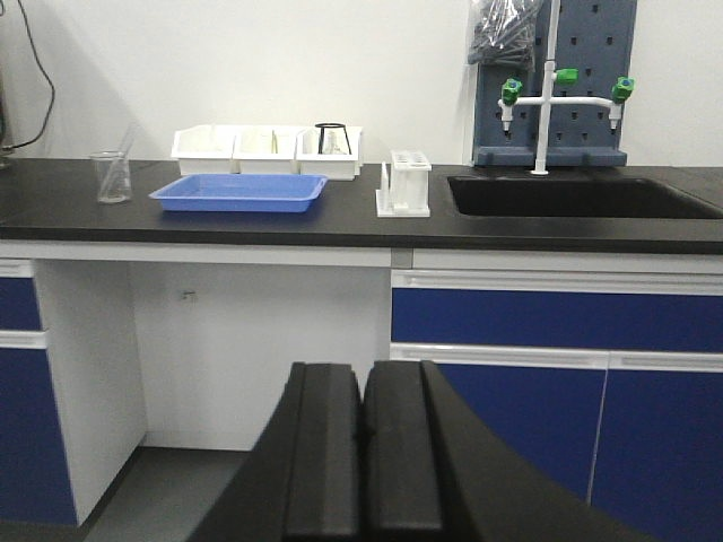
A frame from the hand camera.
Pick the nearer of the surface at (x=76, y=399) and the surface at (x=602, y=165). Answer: the surface at (x=76, y=399)
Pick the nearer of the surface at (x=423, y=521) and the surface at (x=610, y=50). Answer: the surface at (x=423, y=521)
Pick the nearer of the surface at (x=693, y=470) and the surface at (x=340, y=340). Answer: the surface at (x=693, y=470)
